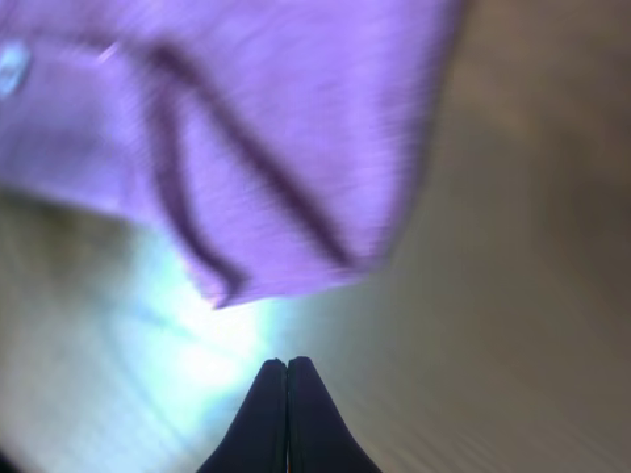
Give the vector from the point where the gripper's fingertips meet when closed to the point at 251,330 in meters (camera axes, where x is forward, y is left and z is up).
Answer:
(0.146, 0.029, -0.019)

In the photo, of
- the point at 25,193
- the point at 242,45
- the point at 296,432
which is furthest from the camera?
the point at 25,193

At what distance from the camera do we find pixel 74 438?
0.942 ft

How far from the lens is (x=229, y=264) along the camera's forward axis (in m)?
0.24

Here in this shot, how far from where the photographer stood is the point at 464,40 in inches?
7.62

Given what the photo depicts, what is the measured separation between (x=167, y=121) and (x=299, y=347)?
0.477ft

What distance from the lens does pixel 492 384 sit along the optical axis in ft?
0.70

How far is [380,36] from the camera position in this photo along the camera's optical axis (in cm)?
20.0

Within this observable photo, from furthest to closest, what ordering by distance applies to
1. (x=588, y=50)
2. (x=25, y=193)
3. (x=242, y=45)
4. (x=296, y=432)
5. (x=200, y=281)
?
1. (x=25, y=193)
2. (x=200, y=281)
3. (x=242, y=45)
4. (x=588, y=50)
5. (x=296, y=432)

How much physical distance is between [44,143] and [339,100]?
0.619 feet

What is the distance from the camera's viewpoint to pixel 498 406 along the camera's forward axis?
0.21 metres

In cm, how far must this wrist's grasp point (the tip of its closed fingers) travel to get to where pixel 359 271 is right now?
13.0

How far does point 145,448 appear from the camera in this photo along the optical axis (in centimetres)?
27.3

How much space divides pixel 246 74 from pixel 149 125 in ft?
0.21

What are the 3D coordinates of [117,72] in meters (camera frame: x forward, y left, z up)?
(0.235, 0.114, 0.094)

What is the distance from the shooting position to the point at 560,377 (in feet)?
0.68

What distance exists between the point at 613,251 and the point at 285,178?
151mm

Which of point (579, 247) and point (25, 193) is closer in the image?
point (579, 247)

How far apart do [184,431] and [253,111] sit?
19.9 cm

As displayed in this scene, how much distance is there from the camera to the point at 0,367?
29.5cm

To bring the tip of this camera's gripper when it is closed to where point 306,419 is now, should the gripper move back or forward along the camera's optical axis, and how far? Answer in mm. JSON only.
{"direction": "back", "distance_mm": 28}

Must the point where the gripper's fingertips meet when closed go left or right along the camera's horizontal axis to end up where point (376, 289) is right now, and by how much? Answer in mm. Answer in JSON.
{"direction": "right", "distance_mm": 38}

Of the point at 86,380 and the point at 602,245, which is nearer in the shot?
the point at 602,245

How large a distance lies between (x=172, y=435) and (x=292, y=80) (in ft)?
0.74

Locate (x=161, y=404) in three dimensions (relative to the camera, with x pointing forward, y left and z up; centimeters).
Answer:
(26.4, 9.8, -10.7)

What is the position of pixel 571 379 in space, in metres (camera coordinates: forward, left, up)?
(0.205, -0.117, -0.066)

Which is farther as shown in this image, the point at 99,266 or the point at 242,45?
the point at 99,266
